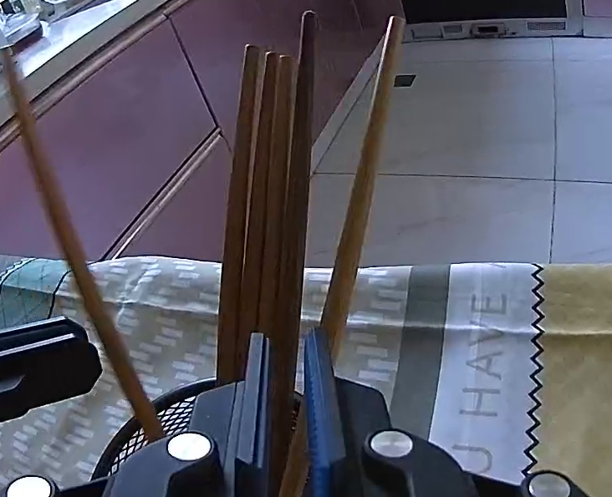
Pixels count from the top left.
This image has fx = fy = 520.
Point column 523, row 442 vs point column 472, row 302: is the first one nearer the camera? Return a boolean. true
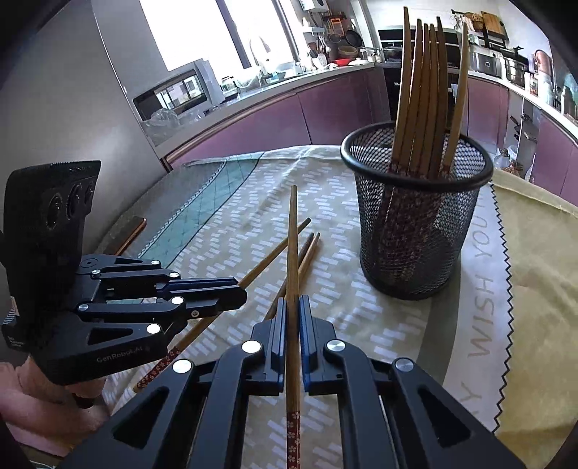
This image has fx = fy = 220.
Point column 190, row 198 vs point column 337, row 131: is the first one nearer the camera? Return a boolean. true
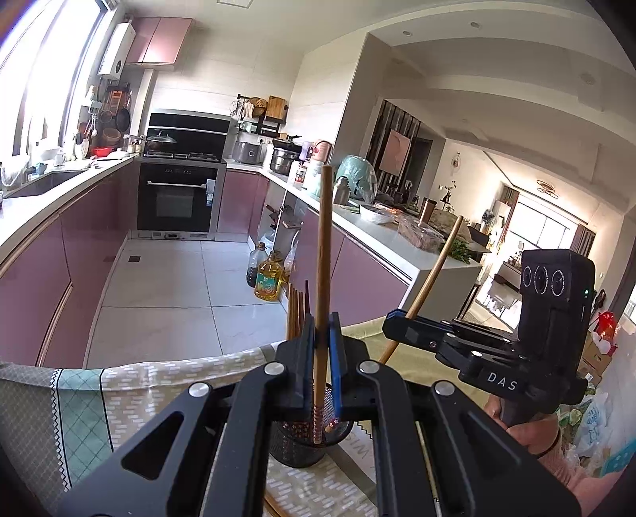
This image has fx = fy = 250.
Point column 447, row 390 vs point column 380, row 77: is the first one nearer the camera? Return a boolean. true
